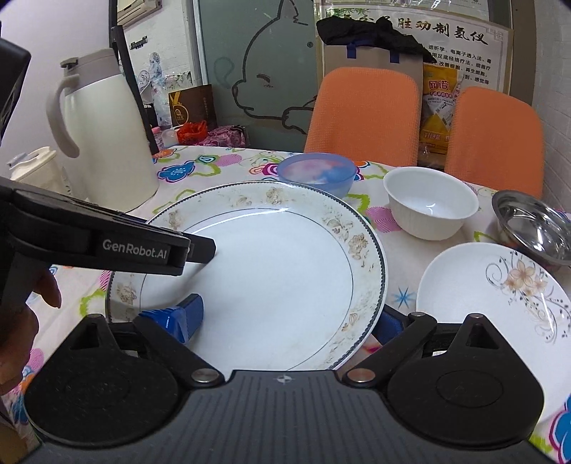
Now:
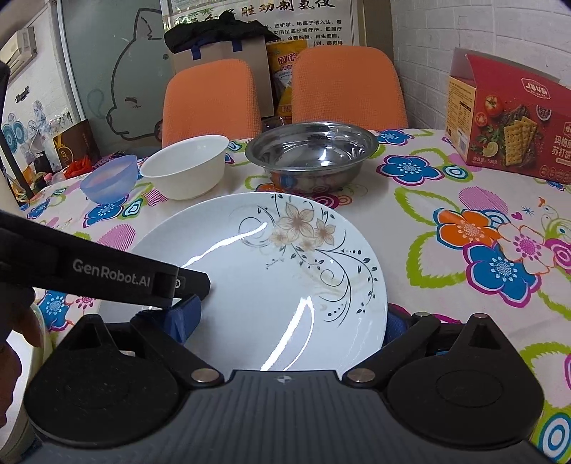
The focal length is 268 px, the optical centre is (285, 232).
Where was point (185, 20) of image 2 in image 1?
[337, 14]
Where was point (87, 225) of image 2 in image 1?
hidden
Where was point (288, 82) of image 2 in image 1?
[436, 109]
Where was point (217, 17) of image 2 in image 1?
[373, 20]
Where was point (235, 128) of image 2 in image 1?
[392, 147]
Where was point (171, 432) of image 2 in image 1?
on the gripper
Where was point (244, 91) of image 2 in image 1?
[410, 111]
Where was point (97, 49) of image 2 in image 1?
[233, 17]
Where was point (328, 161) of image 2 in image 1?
[541, 243]
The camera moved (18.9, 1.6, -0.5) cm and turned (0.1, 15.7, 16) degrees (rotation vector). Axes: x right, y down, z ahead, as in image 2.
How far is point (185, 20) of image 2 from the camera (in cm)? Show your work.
In image 1: (337, 14)
Lens distortion: too large to triangulate
Depth ≈ 92.1 cm
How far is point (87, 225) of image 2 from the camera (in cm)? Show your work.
In image 1: hidden, so can't triangulate
Depth ≈ 29.5 cm
